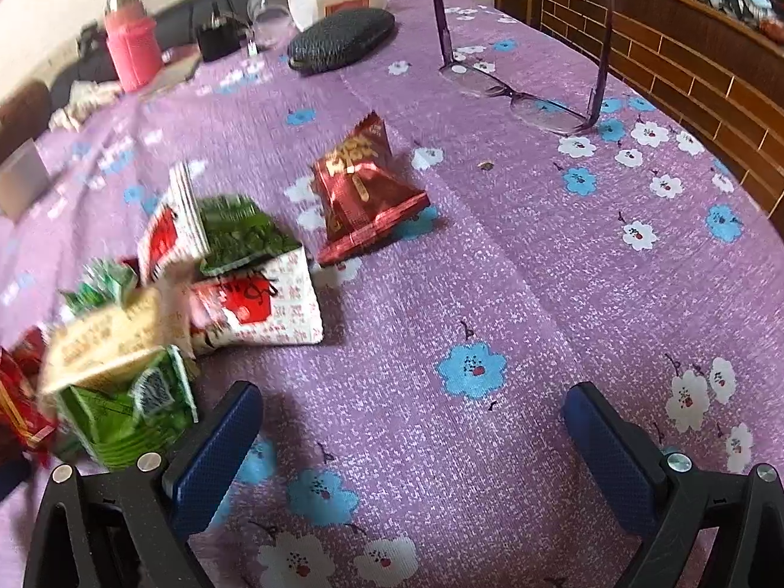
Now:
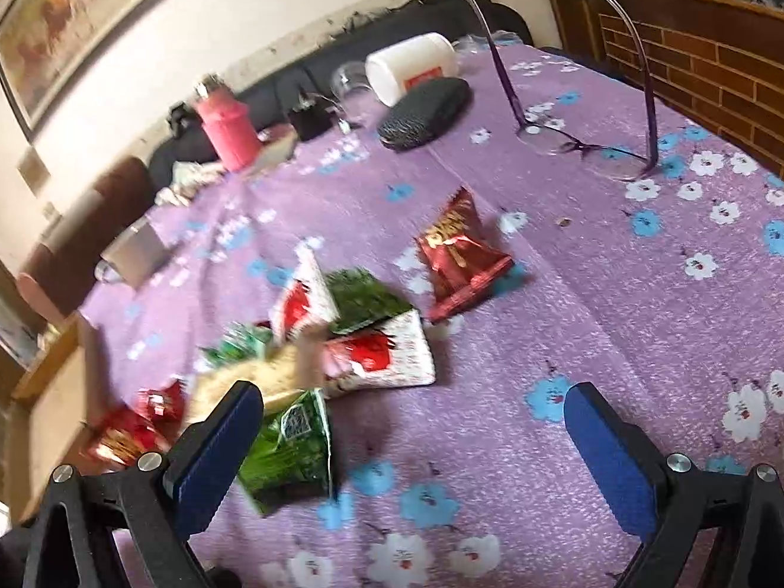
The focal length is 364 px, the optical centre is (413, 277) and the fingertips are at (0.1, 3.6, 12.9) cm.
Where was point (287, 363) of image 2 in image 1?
[146, 312]
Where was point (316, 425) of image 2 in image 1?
[179, 394]
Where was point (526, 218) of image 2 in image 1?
[442, 155]
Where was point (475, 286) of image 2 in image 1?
[379, 225]
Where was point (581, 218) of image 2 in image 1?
[507, 164]
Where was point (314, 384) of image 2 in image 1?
[175, 339]
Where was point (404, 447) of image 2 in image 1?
[287, 422]
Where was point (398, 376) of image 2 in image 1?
[279, 332]
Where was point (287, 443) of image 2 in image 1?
[146, 420]
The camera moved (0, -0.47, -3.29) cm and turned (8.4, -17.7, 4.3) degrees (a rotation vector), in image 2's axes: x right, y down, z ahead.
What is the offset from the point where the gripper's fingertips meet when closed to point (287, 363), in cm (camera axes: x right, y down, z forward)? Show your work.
Same point in image 1: (146, 312)
Lens distortion: too large to triangulate
Estimated depth: about 16.1 cm
Right of the camera: about -5.9 cm
Down from the camera: about 4.1 cm
Offset = (right, down, depth) - fingertips = (-5.9, 4.1, 16.1) - (0.1, 3.6, 12.9) = (-6.0, 0.5, 3.2) cm
Is that point where the fingertips would close? no
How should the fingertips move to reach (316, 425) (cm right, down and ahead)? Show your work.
Same point in image 1: (179, 394)
Lens distortion: too large to triangulate
Estimated depth: about 13.8 cm
Right of the camera: about -4.0 cm
Down from the camera: about 6.1 cm
Offset = (right, down, depth) - fingertips = (-4.0, 6.1, 13.8) - (0.1, 3.6, 12.9) = (-4.1, 2.5, 0.9) cm
Is that point where the fingertips would close? no
